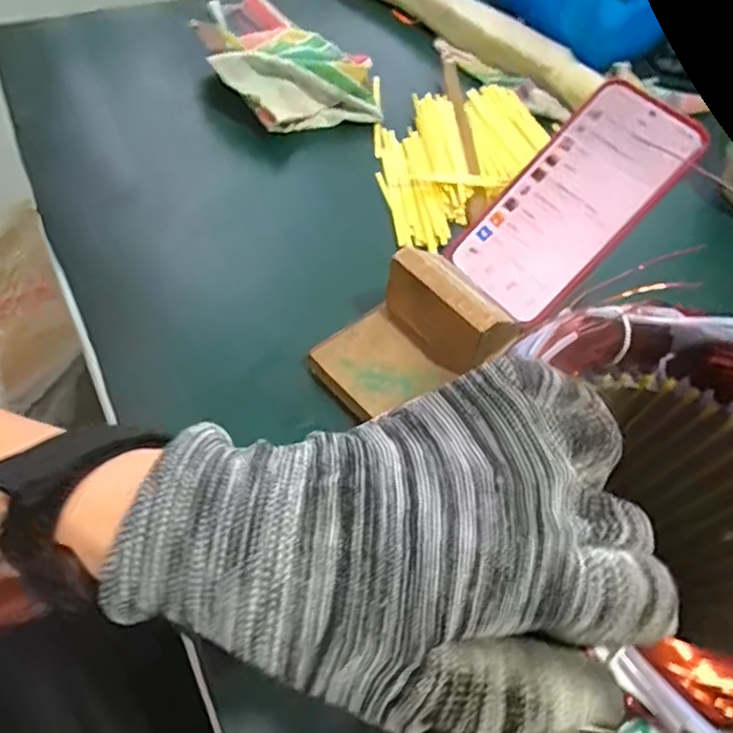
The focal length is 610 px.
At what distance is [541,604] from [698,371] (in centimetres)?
14.0

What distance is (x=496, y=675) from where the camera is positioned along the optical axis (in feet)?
0.499

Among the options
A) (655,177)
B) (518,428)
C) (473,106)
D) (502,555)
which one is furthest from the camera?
(473,106)

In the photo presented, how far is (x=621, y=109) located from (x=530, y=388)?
0.990 ft

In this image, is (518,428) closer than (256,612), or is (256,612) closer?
(256,612)

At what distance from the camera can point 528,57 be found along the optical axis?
2.100 ft

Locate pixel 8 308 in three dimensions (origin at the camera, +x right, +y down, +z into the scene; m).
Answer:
(-0.520, -0.085, 0.887)

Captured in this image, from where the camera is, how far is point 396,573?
145 millimetres

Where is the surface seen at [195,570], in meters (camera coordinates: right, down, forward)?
(-0.042, 0.051, 0.152)

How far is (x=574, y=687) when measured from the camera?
0.498ft

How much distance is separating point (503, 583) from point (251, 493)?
0.218 ft

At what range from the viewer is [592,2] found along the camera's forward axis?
1.893 feet

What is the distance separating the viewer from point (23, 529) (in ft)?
0.549

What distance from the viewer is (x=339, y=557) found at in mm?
147

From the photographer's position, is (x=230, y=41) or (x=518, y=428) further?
(x=230, y=41)

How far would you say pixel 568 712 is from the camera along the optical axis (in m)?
0.150

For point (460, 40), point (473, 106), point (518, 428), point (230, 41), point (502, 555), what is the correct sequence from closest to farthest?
1. point (502, 555)
2. point (518, 428)
3. point (230, 41)
4. point (473, 106)
5. point (460, 40)

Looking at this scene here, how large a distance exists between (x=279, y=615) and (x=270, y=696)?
0.175 m

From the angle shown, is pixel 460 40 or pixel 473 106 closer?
pixel 473 106

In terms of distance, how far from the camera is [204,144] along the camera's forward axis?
0.512 metres

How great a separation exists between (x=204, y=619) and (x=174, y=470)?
3.8 cm

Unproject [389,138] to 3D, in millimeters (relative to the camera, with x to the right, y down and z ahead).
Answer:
(19, -197, 525)

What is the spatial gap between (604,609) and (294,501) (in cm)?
7.9
